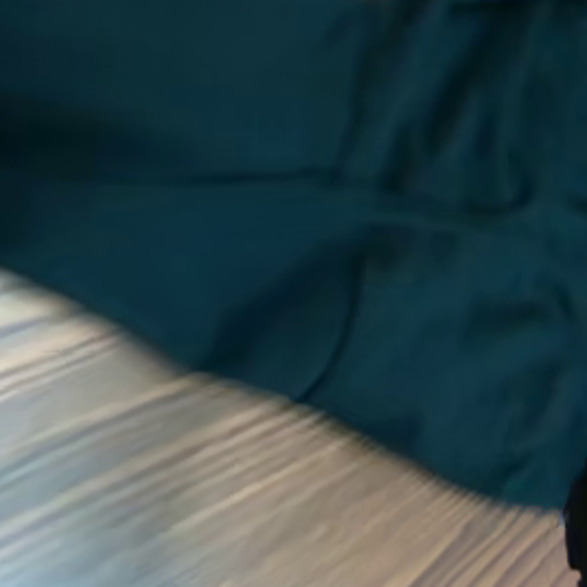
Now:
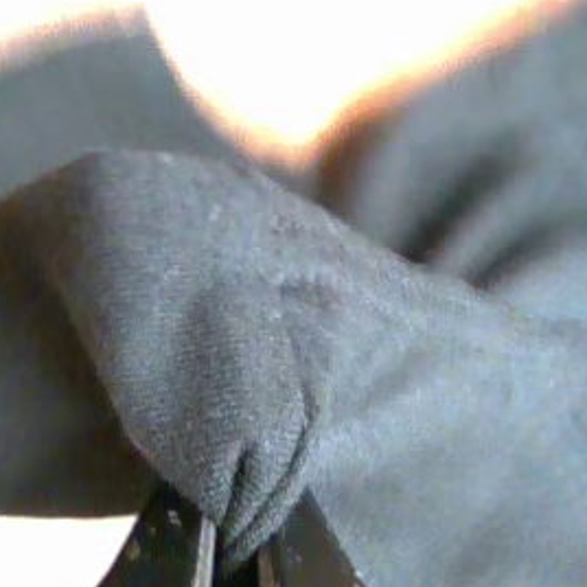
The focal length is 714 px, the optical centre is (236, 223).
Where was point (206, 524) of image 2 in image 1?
on the gripper
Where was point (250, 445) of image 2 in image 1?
moved
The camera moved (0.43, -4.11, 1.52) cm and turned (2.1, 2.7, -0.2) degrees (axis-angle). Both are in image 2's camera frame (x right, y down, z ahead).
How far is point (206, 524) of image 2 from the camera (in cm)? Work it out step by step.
Match in image 1: it moves with the camera, so can't triangulate
Estimated depth ≈ 7.2 cm
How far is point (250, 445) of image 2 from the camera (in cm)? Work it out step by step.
Match in image 1: it moved, so can't triangulate
Estimated depth ≈ 8.6 cm
